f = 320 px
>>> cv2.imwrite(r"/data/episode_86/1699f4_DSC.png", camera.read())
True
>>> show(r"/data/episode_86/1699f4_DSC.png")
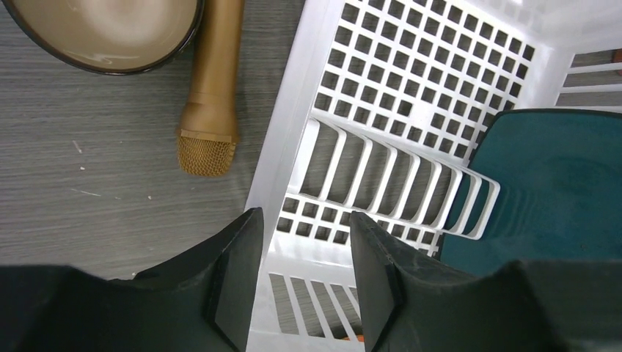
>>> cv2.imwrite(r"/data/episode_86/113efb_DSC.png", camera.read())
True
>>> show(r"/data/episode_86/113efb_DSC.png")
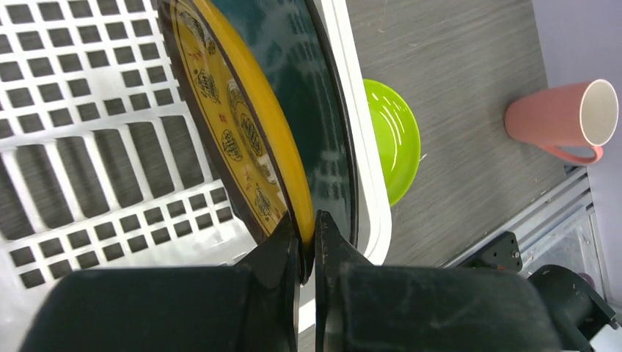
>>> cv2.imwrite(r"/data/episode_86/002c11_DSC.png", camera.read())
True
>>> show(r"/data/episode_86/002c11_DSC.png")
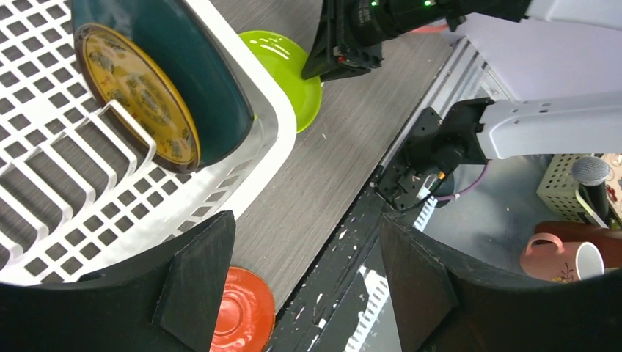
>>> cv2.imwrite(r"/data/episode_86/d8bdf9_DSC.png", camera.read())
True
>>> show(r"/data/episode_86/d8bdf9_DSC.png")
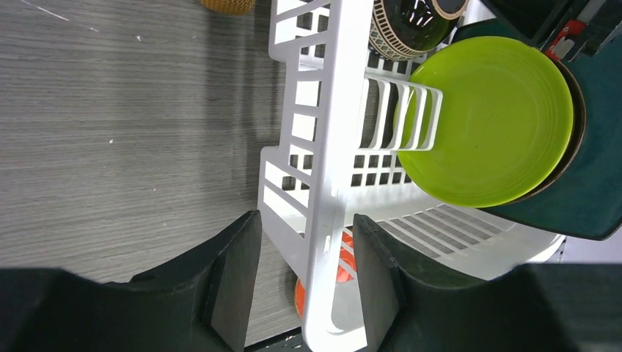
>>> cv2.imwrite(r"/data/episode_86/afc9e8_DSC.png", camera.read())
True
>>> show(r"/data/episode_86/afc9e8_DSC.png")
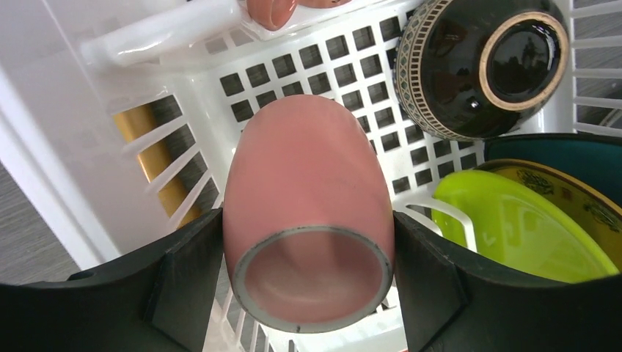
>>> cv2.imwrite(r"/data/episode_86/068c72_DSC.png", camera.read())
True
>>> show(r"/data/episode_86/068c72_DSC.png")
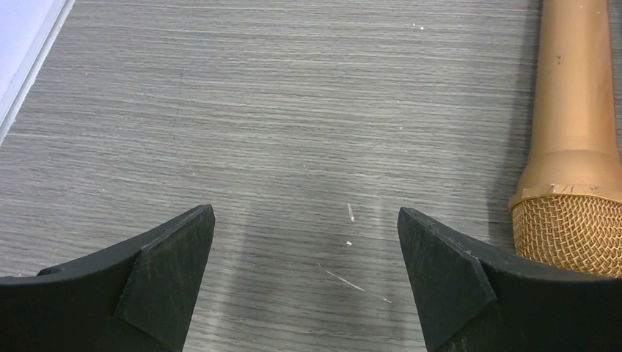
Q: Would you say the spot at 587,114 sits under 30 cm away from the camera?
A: Yes
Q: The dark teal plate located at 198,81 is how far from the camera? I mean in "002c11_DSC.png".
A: About 24.2 cm.
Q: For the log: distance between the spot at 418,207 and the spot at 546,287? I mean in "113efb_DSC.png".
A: Somewhere around 16.0 cm.
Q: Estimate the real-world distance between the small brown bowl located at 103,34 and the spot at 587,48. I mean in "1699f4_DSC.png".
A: About 39.8 cm, straight-line.
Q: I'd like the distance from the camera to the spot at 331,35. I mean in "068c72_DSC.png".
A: 23.2 cm from the camera.
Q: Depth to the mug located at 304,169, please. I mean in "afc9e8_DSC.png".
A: I'd say 11.7 cm.
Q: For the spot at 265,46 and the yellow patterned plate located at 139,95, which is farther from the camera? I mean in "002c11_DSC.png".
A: I think the spot at 265,46.
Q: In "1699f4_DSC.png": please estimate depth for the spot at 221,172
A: 25.0 cm.
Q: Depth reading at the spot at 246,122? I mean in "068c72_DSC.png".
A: 21.1 cm or so.
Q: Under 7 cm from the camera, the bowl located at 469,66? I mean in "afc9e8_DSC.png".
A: No
